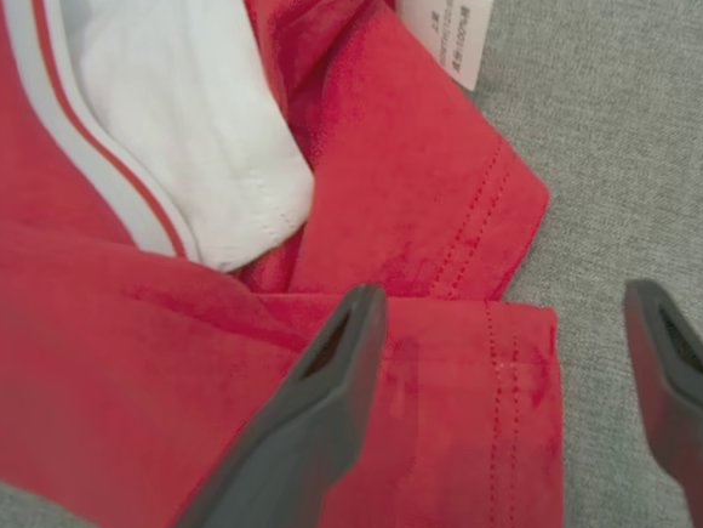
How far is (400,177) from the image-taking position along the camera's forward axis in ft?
0.490

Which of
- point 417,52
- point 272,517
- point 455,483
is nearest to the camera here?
point 272,517

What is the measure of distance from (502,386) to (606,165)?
71 millimetres

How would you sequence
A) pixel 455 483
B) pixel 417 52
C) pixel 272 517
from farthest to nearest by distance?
pixel 417 52
pixel 455 483
pixel 272 517

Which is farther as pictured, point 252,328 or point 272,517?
point 252,328

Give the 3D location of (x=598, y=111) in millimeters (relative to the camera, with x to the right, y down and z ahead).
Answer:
(71, -44, 162)

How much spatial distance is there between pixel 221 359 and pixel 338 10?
8.7 centimetres

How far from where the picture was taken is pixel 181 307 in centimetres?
13.0

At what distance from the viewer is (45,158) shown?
14.4 cm

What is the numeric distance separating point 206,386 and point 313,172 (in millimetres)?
57

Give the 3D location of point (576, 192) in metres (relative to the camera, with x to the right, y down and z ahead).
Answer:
(0.063, -0.020, 0.159)

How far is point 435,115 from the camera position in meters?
0.149

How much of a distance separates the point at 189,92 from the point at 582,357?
120 millimetres

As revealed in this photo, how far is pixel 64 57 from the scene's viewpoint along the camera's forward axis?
0.167 metres

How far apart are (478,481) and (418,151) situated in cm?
7.9

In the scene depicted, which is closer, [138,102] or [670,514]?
[670,514]

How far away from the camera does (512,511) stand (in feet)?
0.424

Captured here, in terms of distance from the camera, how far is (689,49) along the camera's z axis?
0.162 metres

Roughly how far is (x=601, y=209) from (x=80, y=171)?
0.420 feet

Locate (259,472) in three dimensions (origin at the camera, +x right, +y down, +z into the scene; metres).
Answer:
(-0.010, 0.024, 0.074)

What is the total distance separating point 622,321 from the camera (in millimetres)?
151

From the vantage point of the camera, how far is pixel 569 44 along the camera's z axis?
0.168 metres

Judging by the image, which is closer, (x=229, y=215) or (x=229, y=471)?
(x=229, y=471)
